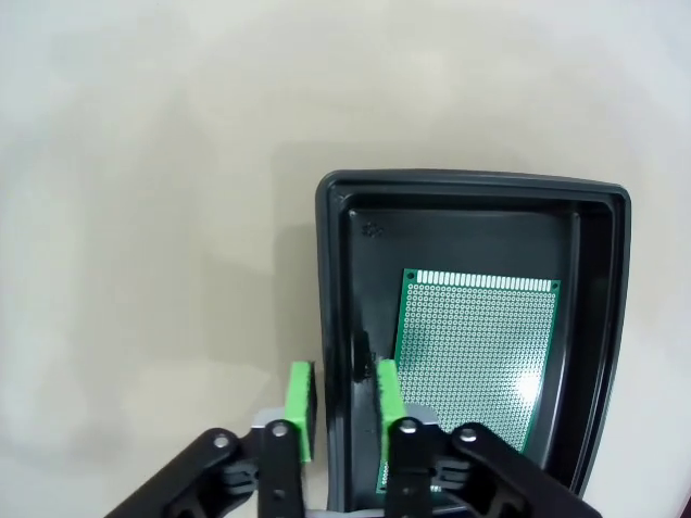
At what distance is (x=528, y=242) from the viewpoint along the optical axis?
0.556 ft

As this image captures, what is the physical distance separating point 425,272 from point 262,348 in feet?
0.26

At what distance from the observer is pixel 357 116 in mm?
160

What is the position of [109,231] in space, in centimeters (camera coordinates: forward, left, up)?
(16.0, 11.1, 1.3)

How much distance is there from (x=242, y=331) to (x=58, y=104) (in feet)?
0.50

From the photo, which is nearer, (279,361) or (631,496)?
(279,361)

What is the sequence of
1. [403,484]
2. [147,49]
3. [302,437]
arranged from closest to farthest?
[403,484] < [302,437] < [147,49]

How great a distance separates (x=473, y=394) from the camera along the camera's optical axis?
0.579ft

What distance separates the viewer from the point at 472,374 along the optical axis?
0.574ft

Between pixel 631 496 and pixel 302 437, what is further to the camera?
pixel 631 496

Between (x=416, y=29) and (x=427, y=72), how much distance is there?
22 mm

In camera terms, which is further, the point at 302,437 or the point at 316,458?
the point at 316,458

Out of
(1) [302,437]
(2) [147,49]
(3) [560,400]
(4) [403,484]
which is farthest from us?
(3) [560,400]

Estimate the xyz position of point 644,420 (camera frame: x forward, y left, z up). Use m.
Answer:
(0.187, -0.197, -0.106)

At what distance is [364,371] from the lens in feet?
0.56

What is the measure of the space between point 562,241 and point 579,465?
0.12 meters

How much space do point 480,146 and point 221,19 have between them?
133mm

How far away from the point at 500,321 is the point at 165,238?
0.16 m

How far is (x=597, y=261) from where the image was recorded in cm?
15.6

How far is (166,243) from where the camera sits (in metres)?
0.16

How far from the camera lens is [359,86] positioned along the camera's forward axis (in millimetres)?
158

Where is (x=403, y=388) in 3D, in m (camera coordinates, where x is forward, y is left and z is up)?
(0.175, -0.027, -0.060)

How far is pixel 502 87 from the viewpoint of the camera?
16.0 centimetres
